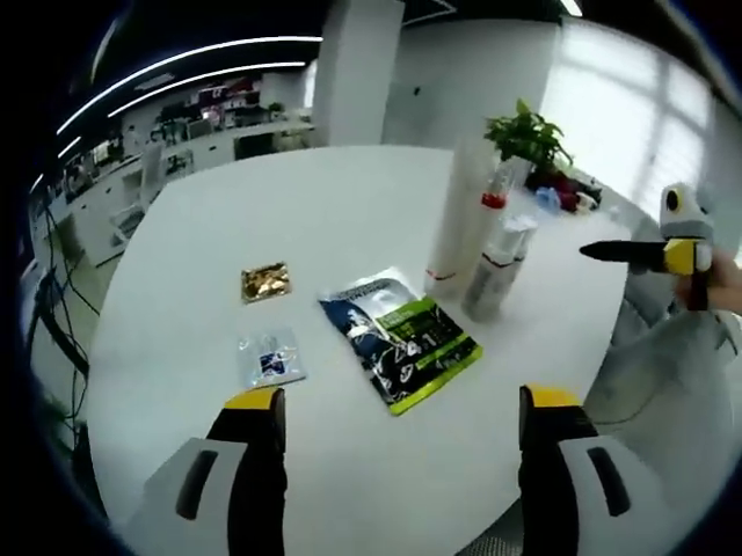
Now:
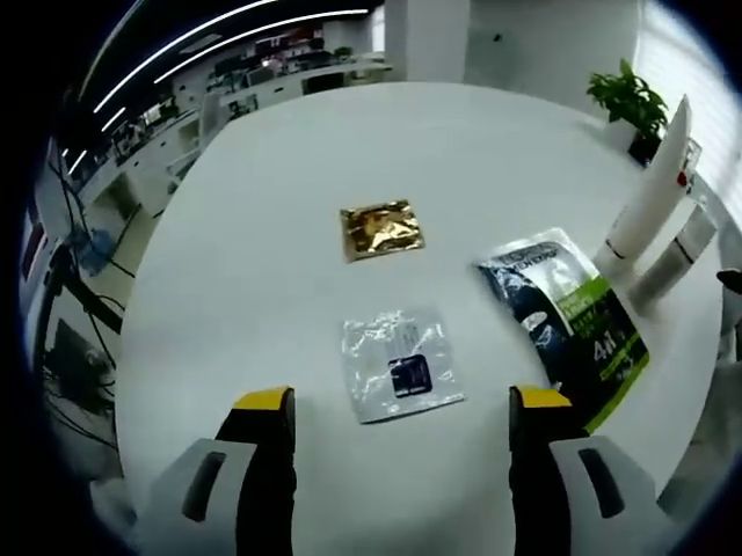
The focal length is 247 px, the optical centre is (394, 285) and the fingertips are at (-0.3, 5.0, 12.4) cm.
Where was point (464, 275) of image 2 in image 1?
[311, 307]
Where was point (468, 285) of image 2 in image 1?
[314, 313]
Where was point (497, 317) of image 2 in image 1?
[330, 331]
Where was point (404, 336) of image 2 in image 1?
[269, 343]
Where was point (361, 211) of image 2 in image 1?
[254, 272]
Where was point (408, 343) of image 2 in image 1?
[271, 347]
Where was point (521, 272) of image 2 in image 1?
[351, 302]
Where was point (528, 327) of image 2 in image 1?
[350, 336]
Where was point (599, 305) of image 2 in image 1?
[420, 317]
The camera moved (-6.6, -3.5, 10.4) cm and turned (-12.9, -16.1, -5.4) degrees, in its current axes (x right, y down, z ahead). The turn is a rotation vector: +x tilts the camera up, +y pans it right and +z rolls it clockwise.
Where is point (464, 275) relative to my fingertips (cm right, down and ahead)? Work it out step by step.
Match in image 1: (311, 307)
Lens distortion: too large to triangulate
Estimated depth ≈ 17.3 cm
Right of the camera = (x - centre x) * depth / focal length = (464 - 394) * 17.3 / 247 = 4.9 cm
Down from the camera = (y - centre y) * depth / focal length = (275 - 285) * 17.3 / 247 = -0.7 cm
Offset = (right, down, depth) - fingertips = (4.9, -0.7, 17.3) - (-0.3, 5.0, 12.4) = (5.2, -5.7, 4.9) cm
Between the fingers? no
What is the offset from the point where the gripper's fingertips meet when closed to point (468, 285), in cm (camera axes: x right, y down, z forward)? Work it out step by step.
Match in image 1: (314, 313)
Lens distortion: too large to triangulate
Estimated depth ≈ 16.8 cm
Right of the camera ≈ 5.2 cm
Down from the camera ≈ 0.0 cm
Offset = (right, down, depth) - fingertips = (5.2, 0.0, 16.8) - (-0.3, 5.0, 12.4) = (5.5, -5.0, 4.4) cm
Between the fingers? no
